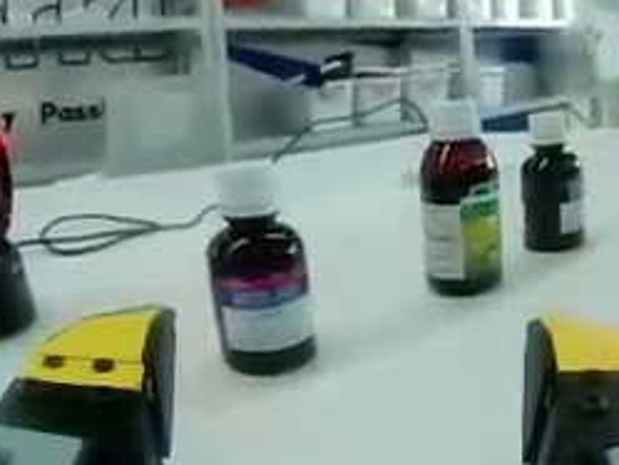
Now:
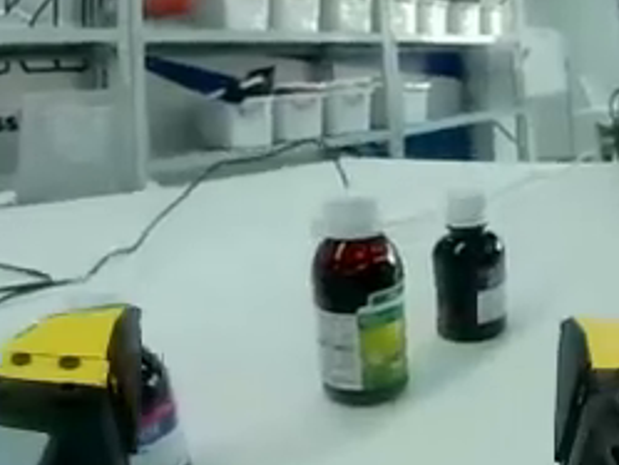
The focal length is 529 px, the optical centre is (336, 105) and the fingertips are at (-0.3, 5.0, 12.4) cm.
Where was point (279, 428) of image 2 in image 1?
[384, 315]
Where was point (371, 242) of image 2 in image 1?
[472, 145]
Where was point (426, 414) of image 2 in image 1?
[513, 310]
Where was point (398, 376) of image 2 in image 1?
[494, 268]
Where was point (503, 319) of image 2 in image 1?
[582, 232]
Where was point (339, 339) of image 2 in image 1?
[442, 231]
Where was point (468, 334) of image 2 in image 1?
[551, 244]
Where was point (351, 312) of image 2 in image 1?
[454, 203]
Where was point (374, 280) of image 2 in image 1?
[474, 176]
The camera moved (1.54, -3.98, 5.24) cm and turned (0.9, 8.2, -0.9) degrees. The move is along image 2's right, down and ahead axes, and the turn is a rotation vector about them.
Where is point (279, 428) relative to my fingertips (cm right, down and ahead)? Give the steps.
Match in image 1: (384, 315)
Lens distortion: too large to triangulate
Depth ≈ 22.7 cm
Right of the camera ≈ -2.8 cm
Down from the camera ≈ 16.1 cm
From the fingertips = (right, down, depth) - fingertips = (-2.8, 16.1, 22.7) - (-0.3, 5.0, 12.4) = (-2.5, 11.1, 10.3) cm
Between the fingers? no
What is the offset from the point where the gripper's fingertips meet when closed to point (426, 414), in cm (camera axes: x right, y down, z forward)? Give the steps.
Match in image 1: (513, 310)
Lens distortion: too large to triangulate
Depth ≈ 23.2 cm
Right of the camera ≈ 4.6 cm
Down from the camera ≈ 15.6 cm
From the fingertips = (right, down, depth) - fingertips = (4.6, 15.6, 23.2) - (-0.3, 5.0, 12.4) = (4.9, 10.6, 10.8) cm
Between the fingers? no
